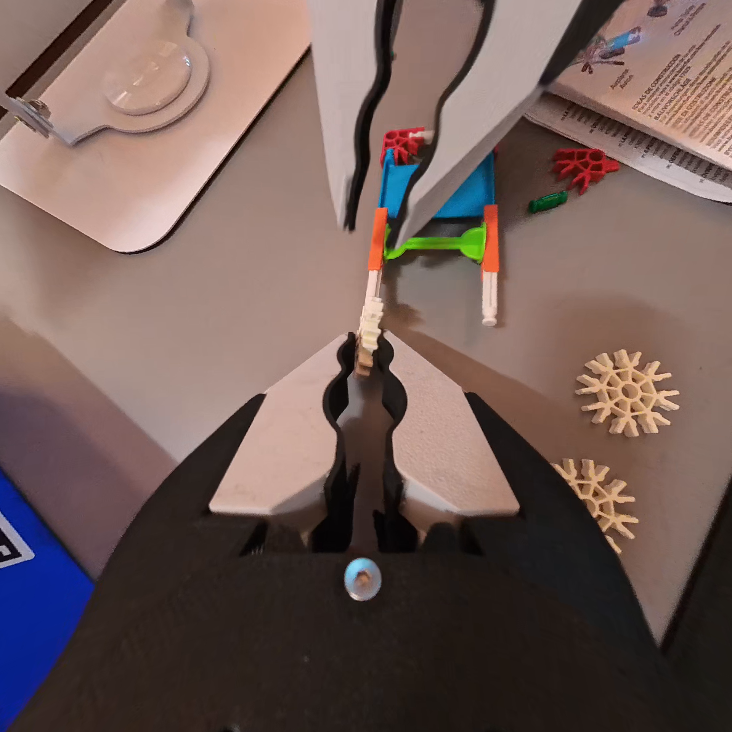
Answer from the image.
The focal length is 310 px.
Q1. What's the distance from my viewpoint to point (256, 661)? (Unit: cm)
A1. around 4.1 cm

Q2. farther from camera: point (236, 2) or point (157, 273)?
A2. point (236, 2)

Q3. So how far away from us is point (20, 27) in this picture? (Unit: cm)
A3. around 25.7 cm

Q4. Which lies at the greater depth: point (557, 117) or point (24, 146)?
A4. point (24, 146)

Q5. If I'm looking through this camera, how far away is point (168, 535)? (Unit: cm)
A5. around 5.9 cm

